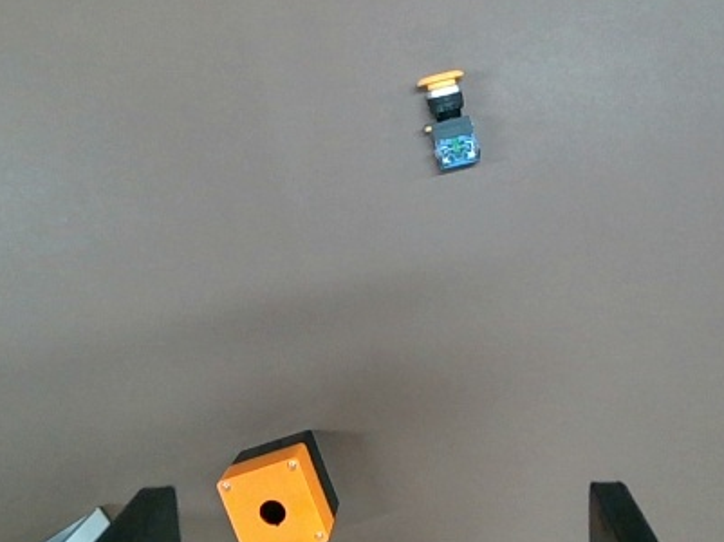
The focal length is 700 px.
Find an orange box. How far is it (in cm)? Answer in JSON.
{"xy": [280, 499], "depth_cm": 56.5}
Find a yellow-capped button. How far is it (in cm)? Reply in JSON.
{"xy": [450, 120], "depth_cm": 56.5}
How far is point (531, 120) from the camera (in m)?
0.589
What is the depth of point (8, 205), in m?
0.609
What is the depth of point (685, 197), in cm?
59.2
